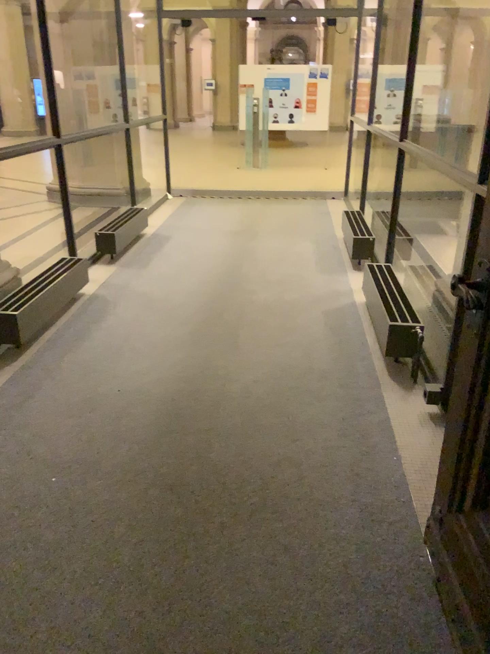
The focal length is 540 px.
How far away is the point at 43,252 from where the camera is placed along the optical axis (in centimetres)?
470

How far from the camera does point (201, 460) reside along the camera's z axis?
243cm

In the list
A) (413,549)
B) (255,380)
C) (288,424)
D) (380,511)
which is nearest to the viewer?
(413,549)

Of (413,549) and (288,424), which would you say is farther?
(288,424)

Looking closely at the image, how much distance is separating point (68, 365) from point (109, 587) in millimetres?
1702

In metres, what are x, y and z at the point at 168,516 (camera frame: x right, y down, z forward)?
(-0.29, 0.76, 2.11)

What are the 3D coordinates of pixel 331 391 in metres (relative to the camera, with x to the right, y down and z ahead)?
(0.49, 0.39, 2.99)

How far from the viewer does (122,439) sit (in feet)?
8.46

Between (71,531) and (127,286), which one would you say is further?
(127,286)

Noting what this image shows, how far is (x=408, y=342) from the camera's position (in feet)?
10.3

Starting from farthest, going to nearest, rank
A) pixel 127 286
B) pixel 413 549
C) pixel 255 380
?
pixel 127 286
pixel 255 380
pixel 413 549

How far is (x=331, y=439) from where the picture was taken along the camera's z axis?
8.47 feet

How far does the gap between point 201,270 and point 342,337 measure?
169 cm

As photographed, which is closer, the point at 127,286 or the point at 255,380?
the point at 255,380

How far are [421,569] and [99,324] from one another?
2.68 meters

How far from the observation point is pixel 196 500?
2189 millimetres

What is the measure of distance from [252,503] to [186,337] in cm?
164

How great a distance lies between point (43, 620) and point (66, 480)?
0.66 meters

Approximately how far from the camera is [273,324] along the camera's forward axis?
150 inches

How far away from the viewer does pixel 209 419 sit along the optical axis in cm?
274

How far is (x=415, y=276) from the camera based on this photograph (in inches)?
175

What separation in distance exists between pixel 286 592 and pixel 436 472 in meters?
0.64

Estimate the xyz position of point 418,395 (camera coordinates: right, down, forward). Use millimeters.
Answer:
(958, 417, 2973)
